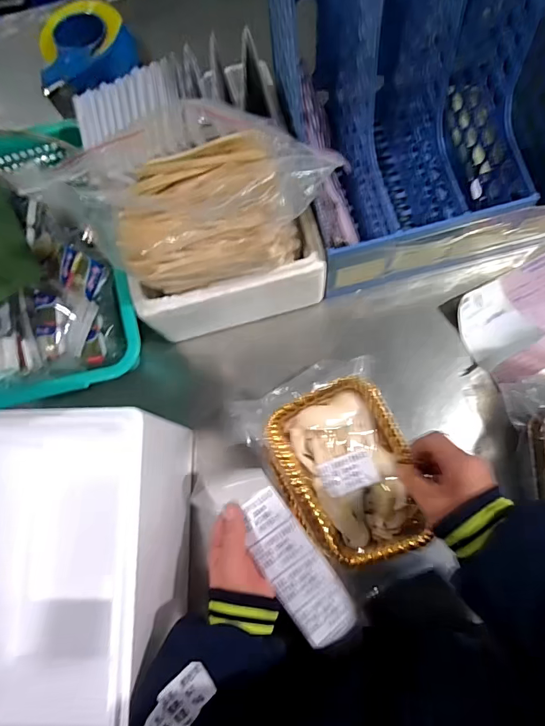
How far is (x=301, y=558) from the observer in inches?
16.85

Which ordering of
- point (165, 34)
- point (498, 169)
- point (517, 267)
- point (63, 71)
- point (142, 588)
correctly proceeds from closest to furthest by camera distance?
point (142, 588) → point (498, 169) → point (517, 267) → point (63, 71) → point (165, 34)

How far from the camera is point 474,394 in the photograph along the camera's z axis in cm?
53.9

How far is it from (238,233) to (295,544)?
321mm

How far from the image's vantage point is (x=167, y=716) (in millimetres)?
313

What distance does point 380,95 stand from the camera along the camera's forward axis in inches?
23.62

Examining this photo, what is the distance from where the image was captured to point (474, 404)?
0.536m

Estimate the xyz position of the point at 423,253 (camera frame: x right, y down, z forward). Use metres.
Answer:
(0.195, -0.139, 0.539)

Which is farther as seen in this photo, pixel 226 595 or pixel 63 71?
pixel 63 71

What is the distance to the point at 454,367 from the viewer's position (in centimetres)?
55.6

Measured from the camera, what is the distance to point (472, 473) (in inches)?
13.66

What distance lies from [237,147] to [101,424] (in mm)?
308

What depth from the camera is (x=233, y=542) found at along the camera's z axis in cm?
40.8

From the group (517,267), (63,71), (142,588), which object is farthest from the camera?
(63,71)

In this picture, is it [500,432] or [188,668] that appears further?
[500,432]

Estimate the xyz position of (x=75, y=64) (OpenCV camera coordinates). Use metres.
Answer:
(-0.288, -0.436, 0.668)

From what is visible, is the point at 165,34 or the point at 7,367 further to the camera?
the point at 165,34

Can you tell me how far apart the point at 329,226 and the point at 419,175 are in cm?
19.9

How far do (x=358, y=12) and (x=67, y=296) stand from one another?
1.545ft

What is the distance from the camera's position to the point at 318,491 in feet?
1.444

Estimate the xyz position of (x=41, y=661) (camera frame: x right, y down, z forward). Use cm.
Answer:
(-27.0, 35.2, 48.4)

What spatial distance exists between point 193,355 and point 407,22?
508 millimetres

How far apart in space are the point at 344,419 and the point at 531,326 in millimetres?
318
